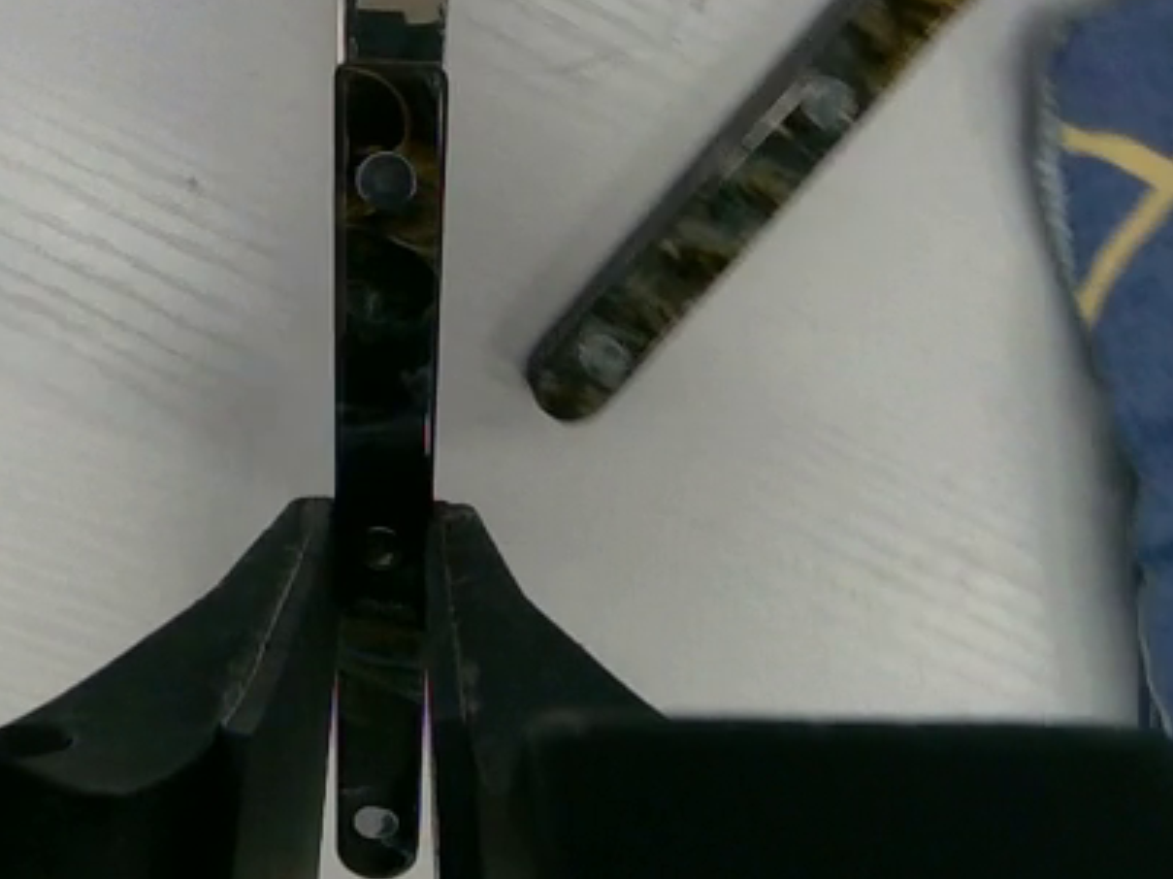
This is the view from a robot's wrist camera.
| grip width for the fork handle | 11 millimetres |
| estimated depth of the fork handle | 129 millimetres |
| camera depth of the knife | 150 millimetres |
